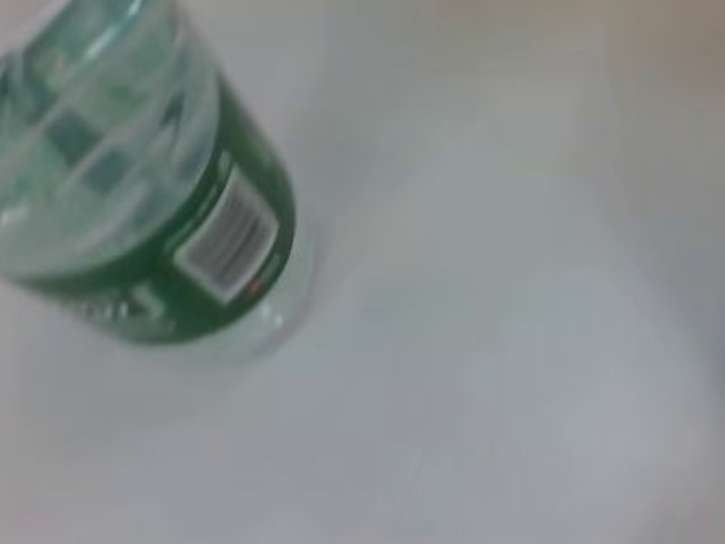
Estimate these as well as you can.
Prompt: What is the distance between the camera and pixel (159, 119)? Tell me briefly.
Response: Approximately 6.4 inches.

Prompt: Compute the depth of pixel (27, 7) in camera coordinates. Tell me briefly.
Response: The camera is 5.6 inches from pixel (27, 7).

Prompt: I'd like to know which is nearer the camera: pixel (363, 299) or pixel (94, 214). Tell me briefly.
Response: That would be pixel (94, 214).

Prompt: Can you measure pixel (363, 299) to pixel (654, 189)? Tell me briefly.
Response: Estimated: 3.0 inches.

